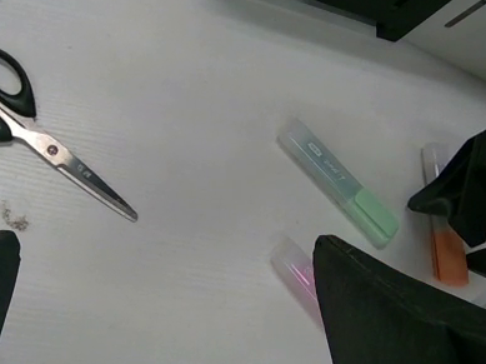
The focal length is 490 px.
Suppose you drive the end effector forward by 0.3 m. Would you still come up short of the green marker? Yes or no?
No.

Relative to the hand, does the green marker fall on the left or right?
Right.

